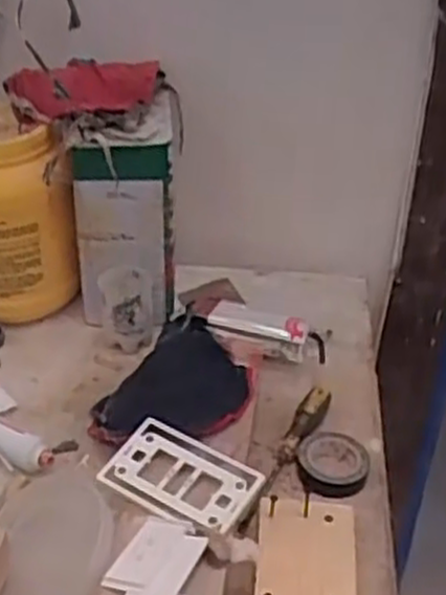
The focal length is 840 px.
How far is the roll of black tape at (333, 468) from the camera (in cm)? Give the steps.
Endpoints: (296, 463), (370, 463)
Physical span ≈ 6.7 cm
Span in the image = 370 − 296 = 74 px
Depth = focal length × physical span ÷ span in the image = 840 × 6.7 ÷ 74 = 76.1 cm
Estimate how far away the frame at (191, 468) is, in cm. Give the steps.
Endpoints: (119, 448), (246, 513)
Physical span ≈ 11.9 cm
Span in the image = √((246 − 119)² + (513 − 448)²) = 143 px
Depth = focal length × physical span ÷ span in the image = 840 × 11.9 ÷ 143 = 69.9 cm
